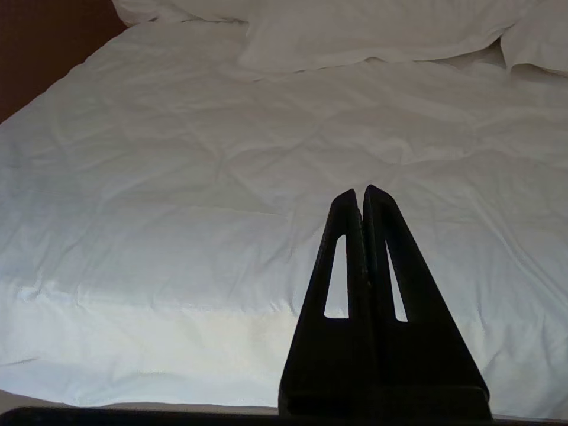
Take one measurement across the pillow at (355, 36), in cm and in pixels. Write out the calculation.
Real span ≈ 59.3 cm
Edges: (248, 36), (499, 36)
Apparent span = 499 − 248 = 251 px
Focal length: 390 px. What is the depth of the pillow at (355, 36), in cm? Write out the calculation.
Distance from the camera = focal length × real span / apparent span = 390 × 59.3 / 251 = 92.1 cm
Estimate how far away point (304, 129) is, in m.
0.724
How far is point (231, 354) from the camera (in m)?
0.509
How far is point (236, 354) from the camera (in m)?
0.506
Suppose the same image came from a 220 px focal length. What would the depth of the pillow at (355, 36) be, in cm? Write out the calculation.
Distance from the camera = focal length × real span / apparent span = 220 × 59.3 / 251 = 52.0 cm
